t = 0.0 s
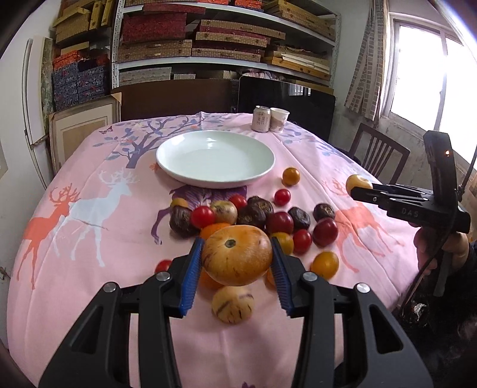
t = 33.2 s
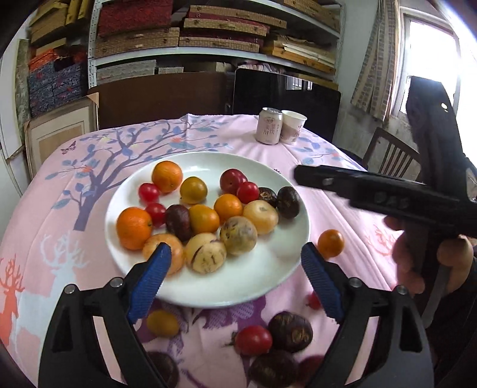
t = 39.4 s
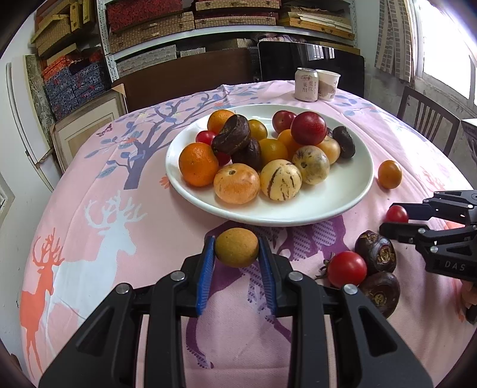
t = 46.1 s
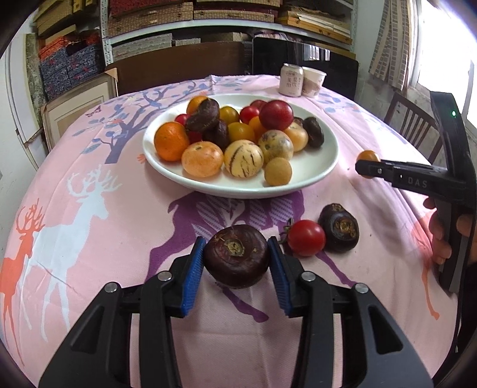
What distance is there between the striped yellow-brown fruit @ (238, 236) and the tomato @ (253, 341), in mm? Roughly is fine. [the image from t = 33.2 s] Straight line: 99 millimeters.
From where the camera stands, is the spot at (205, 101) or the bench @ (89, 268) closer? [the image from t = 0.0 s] The bench @ (89, 268) is the nearer one.
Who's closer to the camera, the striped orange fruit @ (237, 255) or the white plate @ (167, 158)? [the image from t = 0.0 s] That's the striped orange fruit.
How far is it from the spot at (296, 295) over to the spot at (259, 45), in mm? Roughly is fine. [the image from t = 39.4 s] Roughly 1216 millimeters.
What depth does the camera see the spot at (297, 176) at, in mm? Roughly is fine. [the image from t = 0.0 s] It's 356 millimeters away.
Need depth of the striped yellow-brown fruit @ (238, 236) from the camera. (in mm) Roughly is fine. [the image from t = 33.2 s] Around 175 millimeters.
